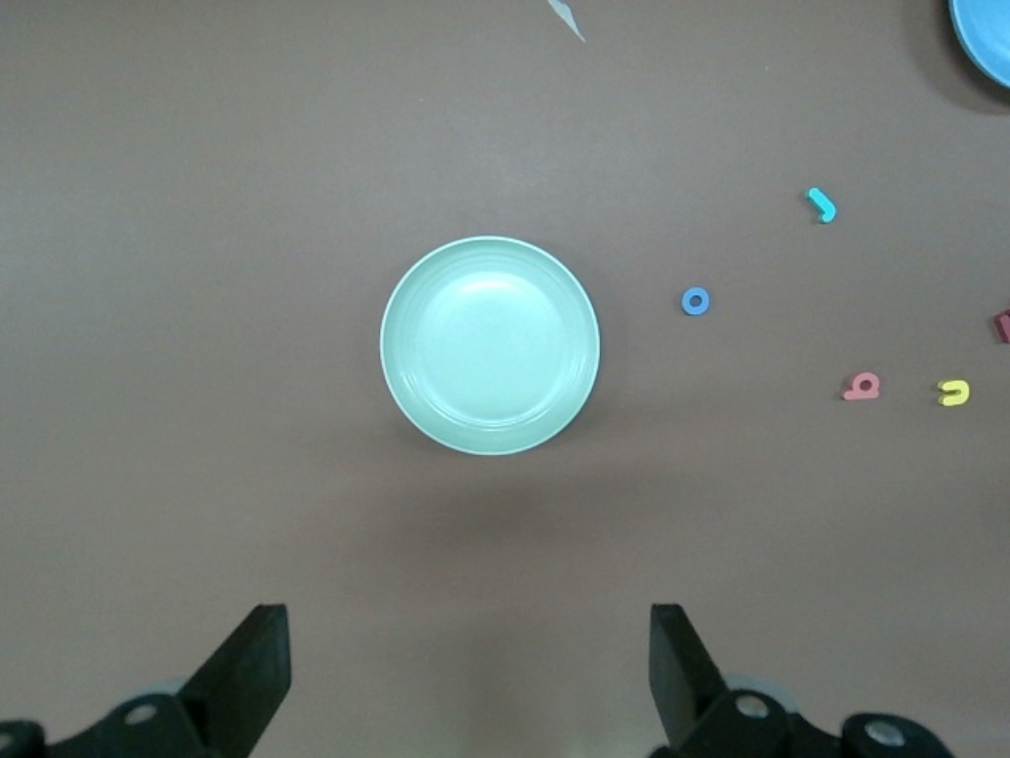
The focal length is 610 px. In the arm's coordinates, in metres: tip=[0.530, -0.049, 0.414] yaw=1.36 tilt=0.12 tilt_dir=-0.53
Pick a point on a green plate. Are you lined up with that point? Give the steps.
Green plate: pixel (490, 343)
Where the gripper would land: (516, 360)
Offset right in the picture ≈ -0.024 m
Offset up in the picture ≈ 0.017 m
Picture right, in the arm's axes = (cos(yaw), sin(yaw)) = (cos(1.36), sin(1.36)) = (0.209, 0.978)
Picture up, in the arm's axes = (-sin(yaw), cos(yaw)) = (-0.978, 0.209)
Move = offset right * picture right + offset up * picture up = -0.024 * (0.209, 0.978) + 0.017 * (-0.978, 0.209) = (-0.022, -0.020) m
Goal = tip + move = (0.530, -0.049) + (-0.022, -0.020) = (0.508, -0.069) m
Distance to move = sqrt((-0.022)^2 + (-0.020)^2) = 0.030 m
Lined up (within 0.02 m)? 0.030 >= 0.02, so no
